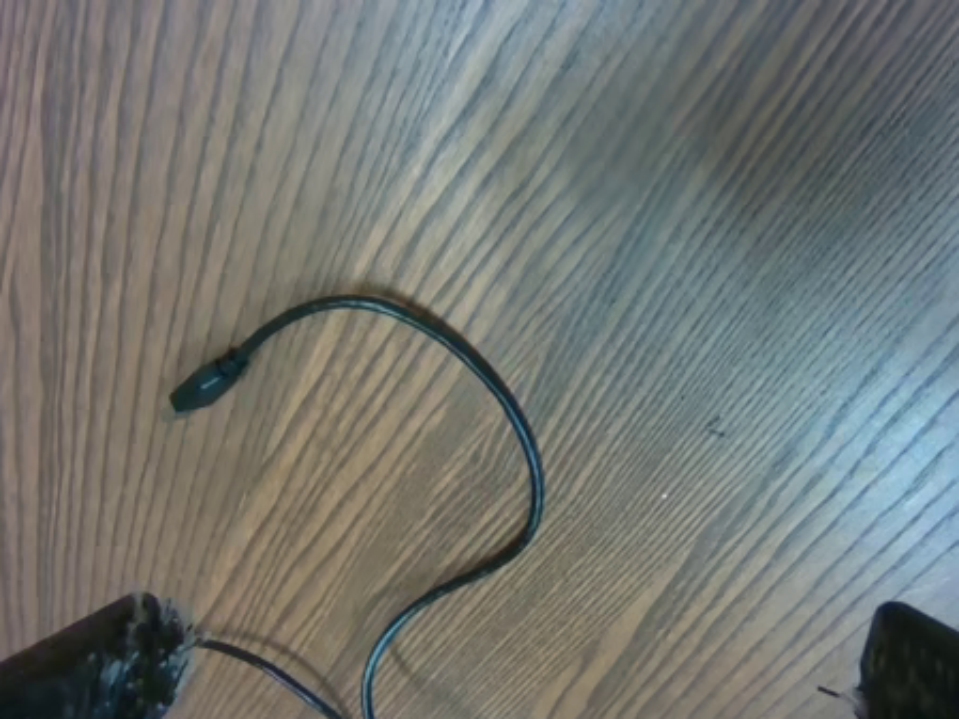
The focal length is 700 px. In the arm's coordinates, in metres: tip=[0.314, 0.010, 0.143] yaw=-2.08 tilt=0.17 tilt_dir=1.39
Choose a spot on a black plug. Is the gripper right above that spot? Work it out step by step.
Black plug: at (216, 376)
Going straight down, the gripper lands at: (607, 272)
Offset right in the picture ≈ -0.153 m
Offset up in the picture ≈ -0.051 m
Picture right, in the arm's axes = (cos(yaw), sin(yaw)) = (cos(-2.08), sin(-2.08)) = (-0.487, -0.873)
Picture up, in the arm's axes = (-sin(yaw), cos(yaw)) = (0.873, -0.487)
Move = offset right * picture right + offset up * picture up = -0.153 * (-0.487, -0.873) + (-0.051) * (0.873, -0.487) = (0.030, 0.158) m
Target = tip + move = (0.314, 0.010) + (0.030, 0.158) = (0.344, 0.168) m
Length of the move = sqrt(0.030^2 + 0.158^2) = 0.161 m
Lined up (within 0.02 m)? 0.161 >= 0.02, so no
